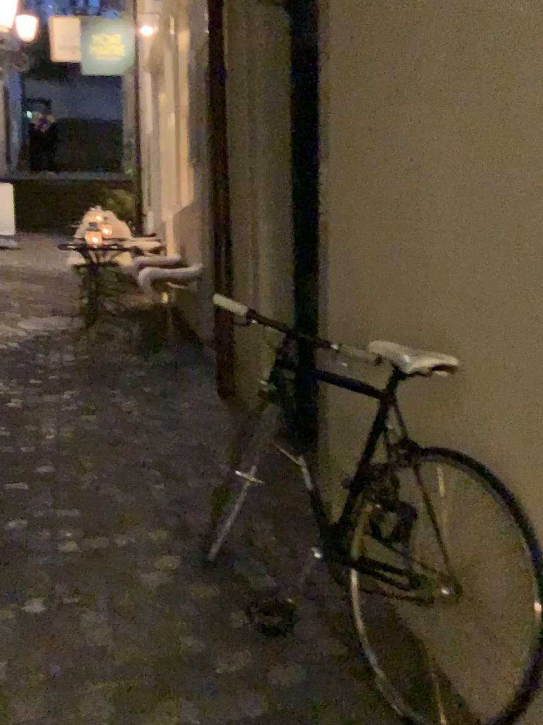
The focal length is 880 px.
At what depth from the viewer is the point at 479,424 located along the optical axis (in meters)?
2.09

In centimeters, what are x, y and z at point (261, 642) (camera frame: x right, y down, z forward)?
(-3, 78, 245)

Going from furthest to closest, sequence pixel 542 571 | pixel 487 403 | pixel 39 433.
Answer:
pixel 39 433
pixel 487 403
pixel 542 571

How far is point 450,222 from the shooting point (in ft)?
7.28

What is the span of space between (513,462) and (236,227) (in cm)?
293

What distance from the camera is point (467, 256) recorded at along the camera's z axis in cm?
213

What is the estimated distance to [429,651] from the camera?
2315 mm

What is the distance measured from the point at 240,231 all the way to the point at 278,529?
1875 mm

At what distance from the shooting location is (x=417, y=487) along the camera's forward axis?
2318mm

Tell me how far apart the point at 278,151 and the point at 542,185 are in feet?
9.25

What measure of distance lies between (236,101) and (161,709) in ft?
10.4

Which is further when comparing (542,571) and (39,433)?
(39,433)

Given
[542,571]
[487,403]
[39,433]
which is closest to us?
[542,571]

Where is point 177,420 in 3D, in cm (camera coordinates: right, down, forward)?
(-50, 31, 470)

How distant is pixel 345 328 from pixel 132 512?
111 cm

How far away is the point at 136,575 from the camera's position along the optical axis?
2866 mm

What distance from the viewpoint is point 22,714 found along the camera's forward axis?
2.11 metres

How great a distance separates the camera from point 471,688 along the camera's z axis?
2.12m

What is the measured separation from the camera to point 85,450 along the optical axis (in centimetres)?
418

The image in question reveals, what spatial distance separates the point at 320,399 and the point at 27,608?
146 cm

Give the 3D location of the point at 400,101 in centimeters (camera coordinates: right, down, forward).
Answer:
(37, -74, 254)
